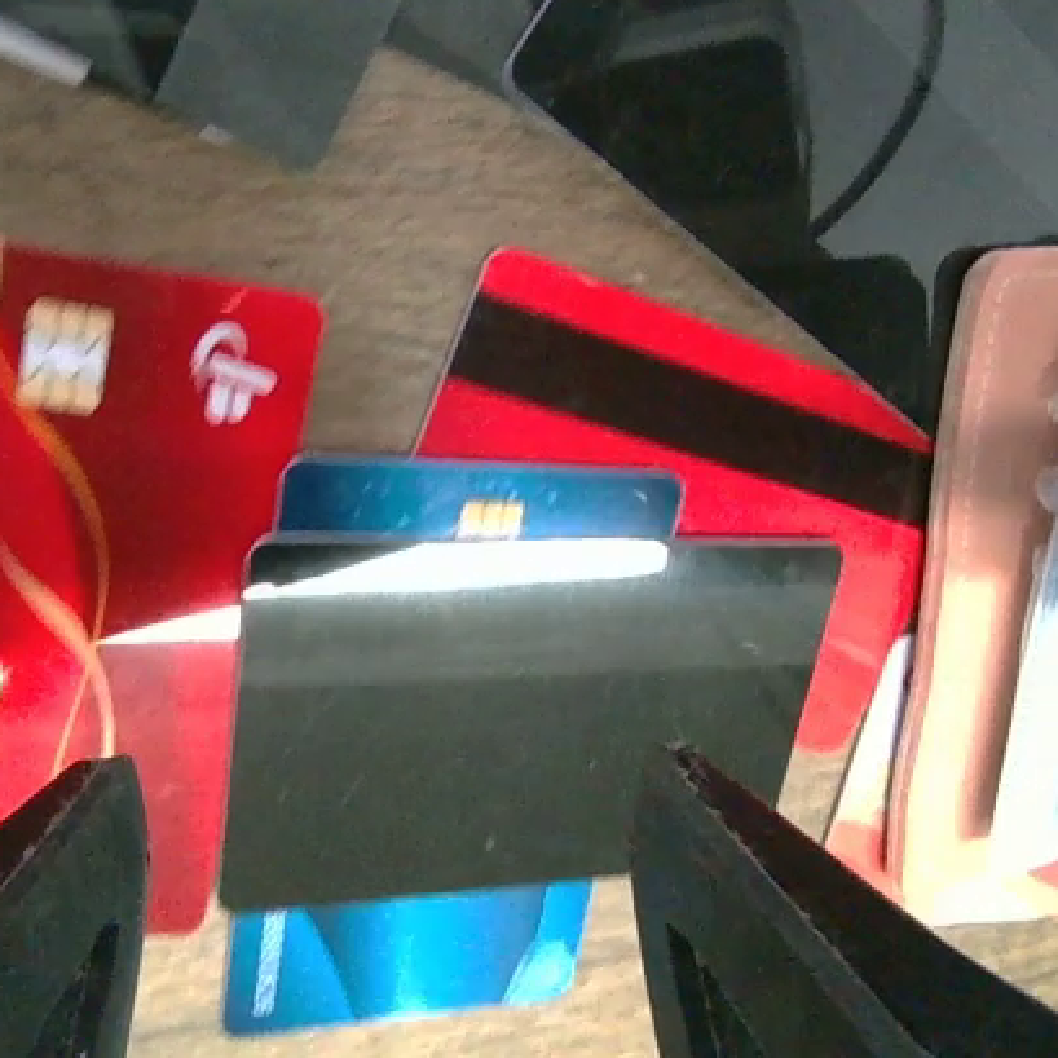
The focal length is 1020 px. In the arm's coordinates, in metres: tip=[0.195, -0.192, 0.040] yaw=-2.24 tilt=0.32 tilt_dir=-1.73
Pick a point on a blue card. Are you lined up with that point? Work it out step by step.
Blue card: at (487, 948)
Spot straight below the gripper: (312, 649)
Gap right in the picture: about 0.024 m
Gap up in the picture: about -0.053 m
Picture right, in the arm's axes = (cos(yaw), sin(yaw)) = (cos(-2.24), sin(-2.24)) = (-0.620, -0.784)
Picture up, in the arm's axes = (-sin(yaw), cos(yaw)) = (0.784, -0.620)
Move = gap right * picture right + gap up * picture up = 0.024 * (-0.620, -0.784) + (-0.053) * (0.784, -0.620) = (-0.056, 0.014) m
Goal = tip + move = (0.195, -0.192) + (-0.056, 0.014) = (0.139, -0.178) m
Distance to move = sqrt((-0.056)^2 + 0.014^2) = 0.058 m
Lined up (within 0.02 m)? 0.058 >= 0.02, so no
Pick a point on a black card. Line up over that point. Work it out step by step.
Black card: at (459, 707)
Spot straight below the gripper: (312, 649)
Gap right in the picture: about 0.019 m
Gap up in the picture: about -0.012 m
Picture right, in the arm's axes = (cos(yaw), sin(yaw)) = (cos(-2.24), sin(-2.24)) = (-0.620, -0.784)
Picture up, in the arm's axes = (-sin(yaw), cos(yaw)) = (0.784, -0.620)
Move = gap right * picture right + gap up * picture up = 0.019 * (-0.620, -0.784) + (-0.012) * (0.784, -0.620) = (-0.021, -0.007) m
Goal = tip + move = (0.195, -0.192) + (-0.021, -0.007) = (0.174, -0.199) m
Distance to move = sqrt((-0.021)^2 + (-0.007)^2) = 0.022 m
Lined up before the move (within 0.02 m)? 0.022 >= 0.02, so no
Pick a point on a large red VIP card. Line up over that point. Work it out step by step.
Large red VIP card: at (572, 371)
Spot straight below the gripper: (312, 649)
Gap right in the picture: about 0.035 m
Gap up in the picture: about 0.034 m
Picture right, in the arm's axes = (cos(yaw), sin(yaw)) = (cos(-2.24), sin(-2.24)) = (-0.620, -0.784)
Picture up, in the arm's axes = (-sin(yaw), cos(yaw)) = (0.784, -0.620)
Move = gap right * picture right + gap up * picture up = 0.035 * (-0.620, -0.784) + 0.034 * (0.784, -0.620) = (0.005, -0.049) m
Goal = tip + move = (0.195, -0.192) + (0.005, -0.049) = (0.200, -0.241) m
Distance to move = sqrt(0.005^2 + (-0.049)^2) = 0.049 m
Lined up before the move (within 0.02 m)? 0.049 >= 0.02, so no
